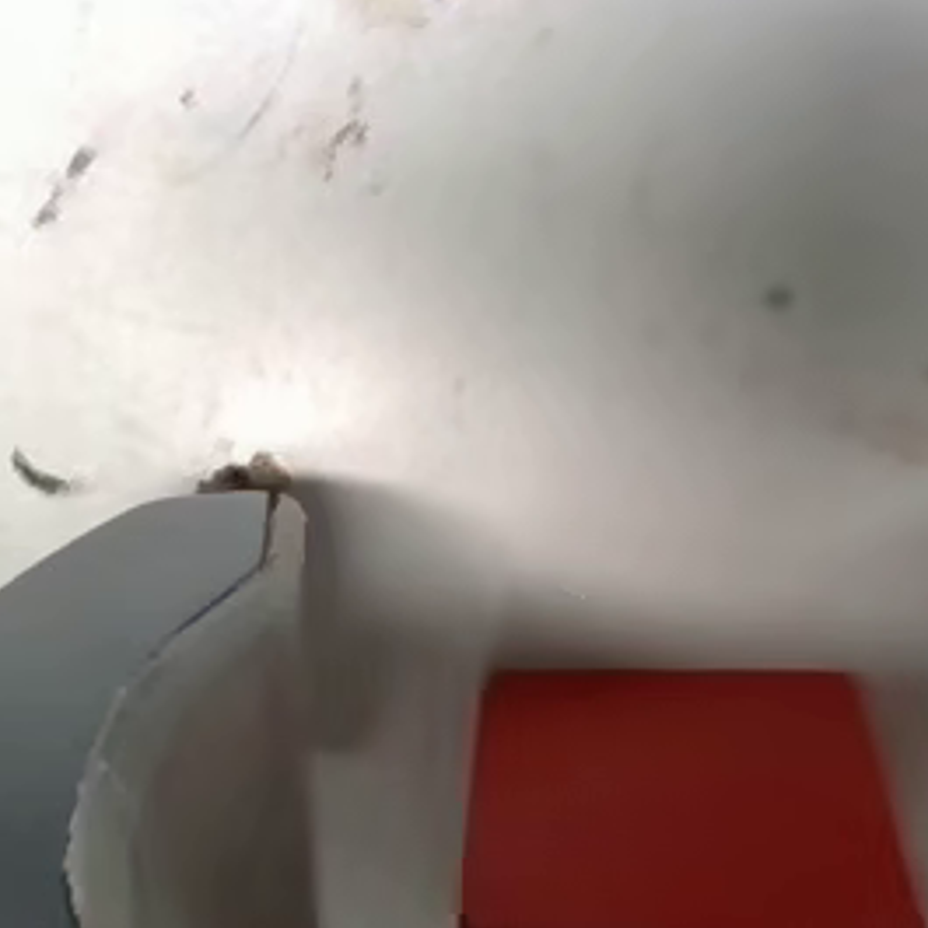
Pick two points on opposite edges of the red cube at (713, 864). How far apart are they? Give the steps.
Real size ≈ 3.8 cm
Edge pixels: (464, 864), (908, 864)
Apparent size = 908 - 464 = 444 px
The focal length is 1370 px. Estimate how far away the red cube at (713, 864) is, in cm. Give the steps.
Depth = focal length · real size / apparent size = 1370 · 3.8 / 444 = 11.7 cm
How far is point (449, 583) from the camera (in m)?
0.148
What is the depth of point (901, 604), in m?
0.140
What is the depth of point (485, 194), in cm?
12.4
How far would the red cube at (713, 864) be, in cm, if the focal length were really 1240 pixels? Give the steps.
Depth = focal length · real size / apparent size = 1240 · 3.8 / 444 = 10.6 cm
